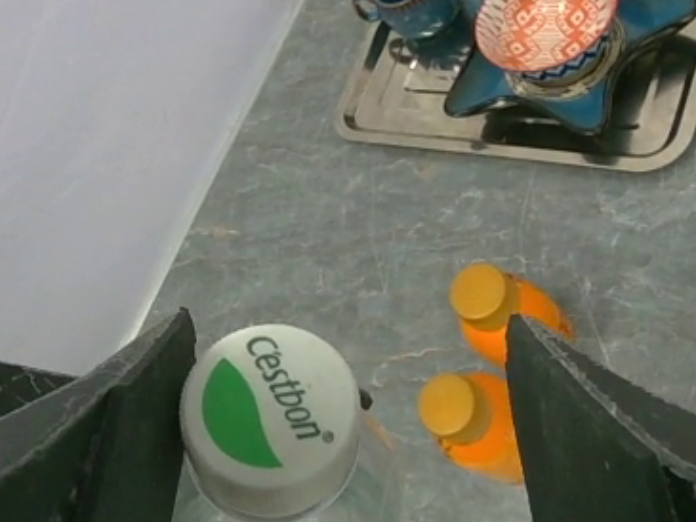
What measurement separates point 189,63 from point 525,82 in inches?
16.45

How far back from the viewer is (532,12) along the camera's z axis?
2.114 ft

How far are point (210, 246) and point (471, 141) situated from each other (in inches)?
11.92

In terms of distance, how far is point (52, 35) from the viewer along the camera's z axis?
2.395 feet

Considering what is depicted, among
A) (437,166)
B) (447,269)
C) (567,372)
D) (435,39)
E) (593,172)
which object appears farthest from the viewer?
(435,39)

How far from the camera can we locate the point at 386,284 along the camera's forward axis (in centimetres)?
66.0

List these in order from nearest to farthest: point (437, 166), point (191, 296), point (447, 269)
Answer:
1. point (447, 269)
2. point (437, 166)
3. point (191, 296)

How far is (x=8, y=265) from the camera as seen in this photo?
753 millimetres

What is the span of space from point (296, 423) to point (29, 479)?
0.192 feet

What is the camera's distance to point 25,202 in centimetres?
75.1

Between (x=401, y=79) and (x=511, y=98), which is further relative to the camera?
(x=401, y=79)

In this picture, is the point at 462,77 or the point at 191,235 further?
the point at 191,235

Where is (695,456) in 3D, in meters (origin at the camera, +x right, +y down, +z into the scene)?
(0.037, 0.021, 0.080)

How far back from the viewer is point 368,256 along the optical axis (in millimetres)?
682

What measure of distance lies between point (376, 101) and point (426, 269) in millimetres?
201

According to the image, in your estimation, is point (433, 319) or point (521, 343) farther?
point (433, 319)

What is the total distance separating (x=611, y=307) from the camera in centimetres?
54.8

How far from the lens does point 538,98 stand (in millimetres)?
615

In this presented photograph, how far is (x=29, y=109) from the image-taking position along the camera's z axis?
0.730 meters

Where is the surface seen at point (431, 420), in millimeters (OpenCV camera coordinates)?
(52, 97, 461)

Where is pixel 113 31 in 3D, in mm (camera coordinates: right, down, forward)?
(-247, -242, 776)

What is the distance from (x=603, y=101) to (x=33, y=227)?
0.561m

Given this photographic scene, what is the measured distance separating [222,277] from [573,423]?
684mm
